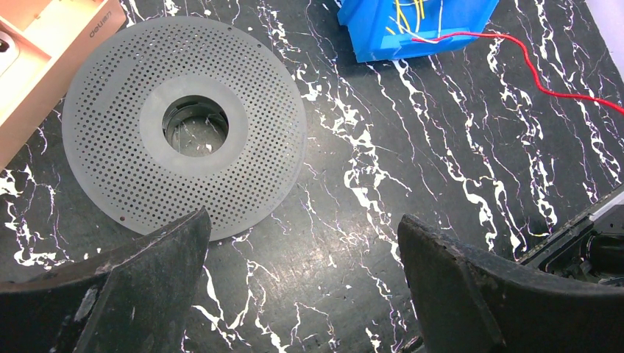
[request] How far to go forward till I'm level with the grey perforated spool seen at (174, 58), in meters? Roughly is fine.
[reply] Approximately 0.17 m.
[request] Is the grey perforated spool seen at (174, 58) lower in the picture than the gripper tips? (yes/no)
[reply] No.
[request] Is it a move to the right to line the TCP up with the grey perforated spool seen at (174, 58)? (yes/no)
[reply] No
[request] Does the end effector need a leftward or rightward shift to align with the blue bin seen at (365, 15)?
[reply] That's right.
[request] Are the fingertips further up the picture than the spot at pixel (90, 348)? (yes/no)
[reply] Yes.
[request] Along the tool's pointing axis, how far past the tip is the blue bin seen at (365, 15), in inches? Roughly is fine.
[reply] Approximately 11 in.
